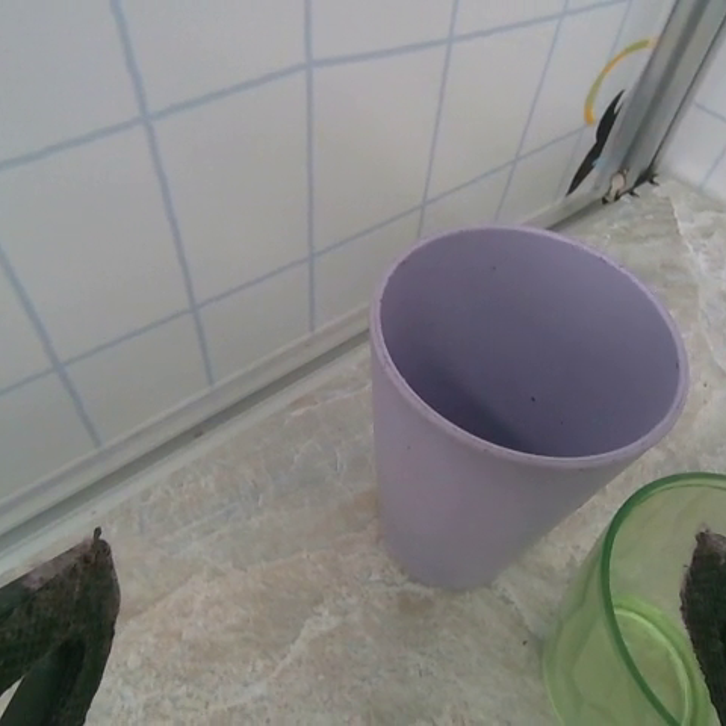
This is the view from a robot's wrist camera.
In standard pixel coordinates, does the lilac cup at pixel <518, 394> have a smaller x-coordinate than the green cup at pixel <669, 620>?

Yes.

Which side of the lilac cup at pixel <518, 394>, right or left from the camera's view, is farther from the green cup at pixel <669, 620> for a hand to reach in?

Left.

